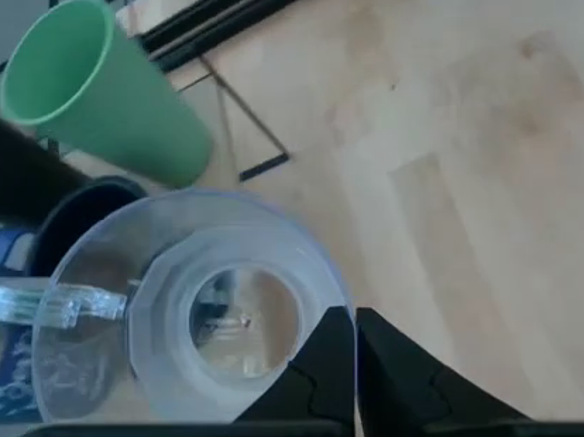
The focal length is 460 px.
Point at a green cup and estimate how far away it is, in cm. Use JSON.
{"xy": [86, 92], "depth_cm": 24.5}
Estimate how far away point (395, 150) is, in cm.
46.3
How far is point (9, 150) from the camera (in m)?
0.30
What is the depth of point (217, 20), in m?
0.60
